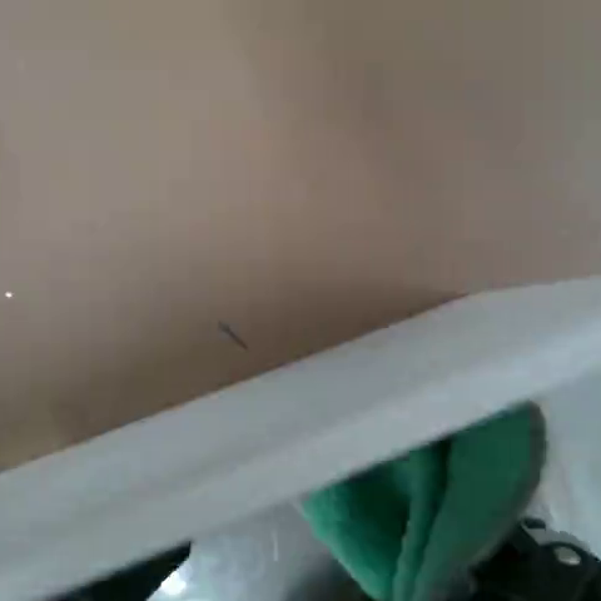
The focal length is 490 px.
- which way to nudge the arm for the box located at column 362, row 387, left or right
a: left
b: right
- b
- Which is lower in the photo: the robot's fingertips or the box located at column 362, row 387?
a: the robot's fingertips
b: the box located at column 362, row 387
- a
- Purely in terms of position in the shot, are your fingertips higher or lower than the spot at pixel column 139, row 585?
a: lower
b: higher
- b
